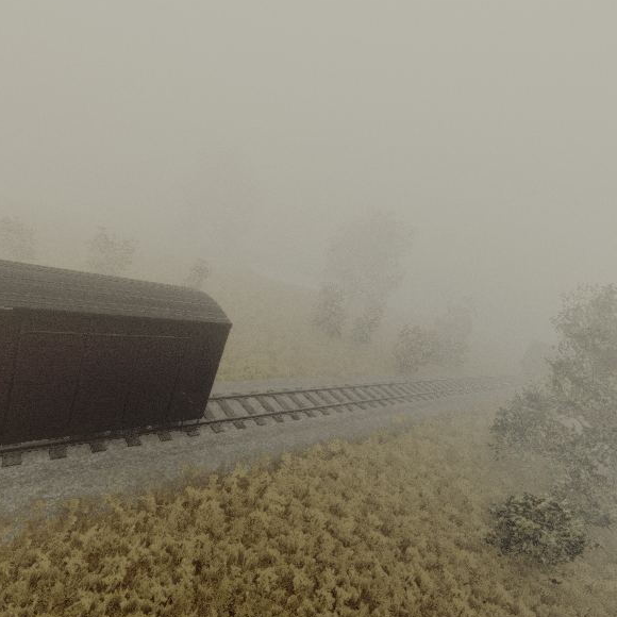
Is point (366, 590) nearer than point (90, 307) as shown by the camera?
No

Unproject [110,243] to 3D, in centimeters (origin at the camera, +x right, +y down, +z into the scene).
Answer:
(-1539, -506, 2609)

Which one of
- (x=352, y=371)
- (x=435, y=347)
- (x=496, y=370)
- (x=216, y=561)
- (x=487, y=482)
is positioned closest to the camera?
(x=216, y=561)

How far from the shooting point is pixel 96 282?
9.66 meters

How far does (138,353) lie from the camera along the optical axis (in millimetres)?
9460

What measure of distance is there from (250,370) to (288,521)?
9.61 metres

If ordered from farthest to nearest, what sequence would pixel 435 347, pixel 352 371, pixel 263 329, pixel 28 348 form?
pixel 435 347 > pixel 263 329 > pixel 352 371 > pixel 28 348

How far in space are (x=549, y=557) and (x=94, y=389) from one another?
57.5ft

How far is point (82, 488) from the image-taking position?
926 centimetres

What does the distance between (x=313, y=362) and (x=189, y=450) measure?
13.7 meters

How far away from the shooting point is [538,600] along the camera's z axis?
1158 centimetres

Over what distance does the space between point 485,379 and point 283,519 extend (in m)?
32.6

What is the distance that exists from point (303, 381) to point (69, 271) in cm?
1393

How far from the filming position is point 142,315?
9.17 meters

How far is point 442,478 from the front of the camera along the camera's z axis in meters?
16.6

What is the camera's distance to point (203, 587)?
8361mm

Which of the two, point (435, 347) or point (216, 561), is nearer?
point (216, 561)

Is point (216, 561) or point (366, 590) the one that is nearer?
point (216, 561)

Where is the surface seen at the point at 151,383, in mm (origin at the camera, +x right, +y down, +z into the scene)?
(-4704, 2251, 10113)

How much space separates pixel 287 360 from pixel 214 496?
42.4 ft
